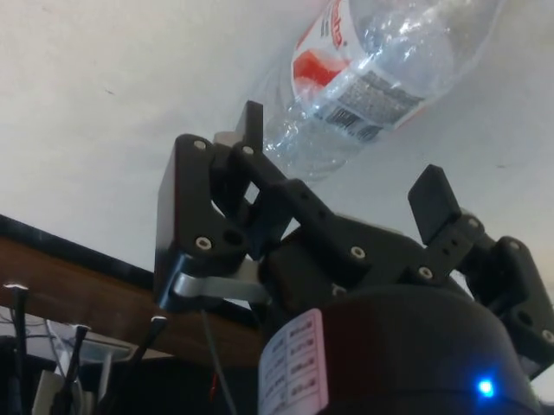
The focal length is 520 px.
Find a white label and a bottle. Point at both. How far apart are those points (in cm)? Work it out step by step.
White label: at (338, 81), depth ≈ 23.9 cm
Bottle: at (374, 60), depth ≈ 22.4 cm
Difference in the image plane ≈ 1.5 cm
Depth difference = 23.9 - 22.4 = 1.5 cm
Straight-line distance = √(difference in the image plane² + depth difference²) = √(1.5² + 1.5²) = 2.1 cm
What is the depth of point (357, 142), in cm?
27.1
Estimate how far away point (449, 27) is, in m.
0.212
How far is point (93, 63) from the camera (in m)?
0.333
